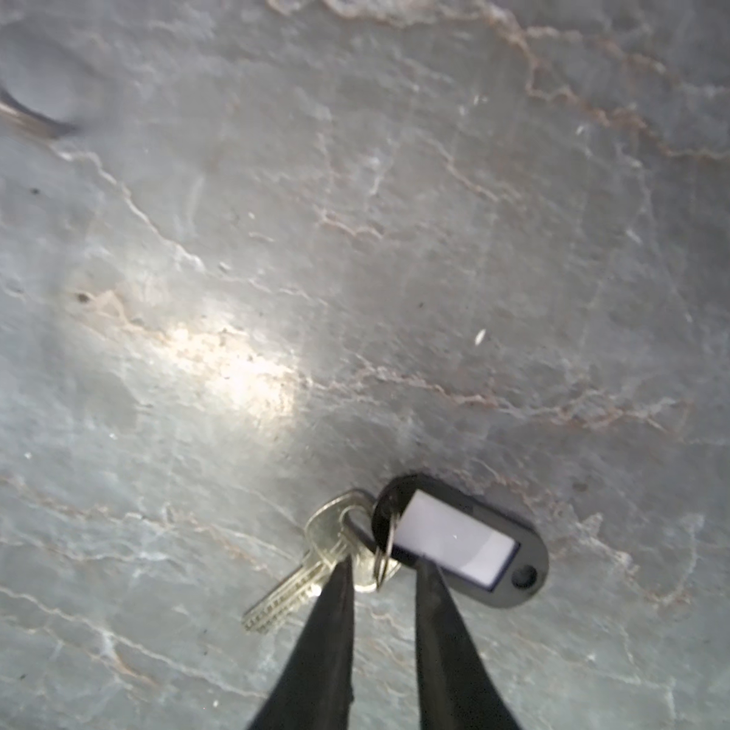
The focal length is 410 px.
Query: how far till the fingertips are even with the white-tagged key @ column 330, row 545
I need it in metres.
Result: 0.013
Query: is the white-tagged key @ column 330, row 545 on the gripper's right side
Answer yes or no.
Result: no
